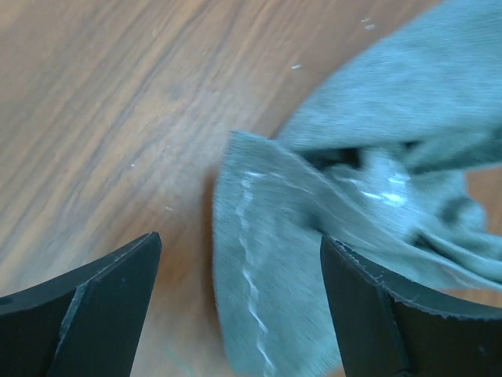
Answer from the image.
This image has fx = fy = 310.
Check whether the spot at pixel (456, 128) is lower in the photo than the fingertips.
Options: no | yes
no
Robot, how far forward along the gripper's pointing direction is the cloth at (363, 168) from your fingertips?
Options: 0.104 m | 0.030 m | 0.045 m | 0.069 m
0.045 m
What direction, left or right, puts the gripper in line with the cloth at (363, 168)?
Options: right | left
right
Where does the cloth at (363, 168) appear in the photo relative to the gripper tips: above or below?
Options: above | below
above
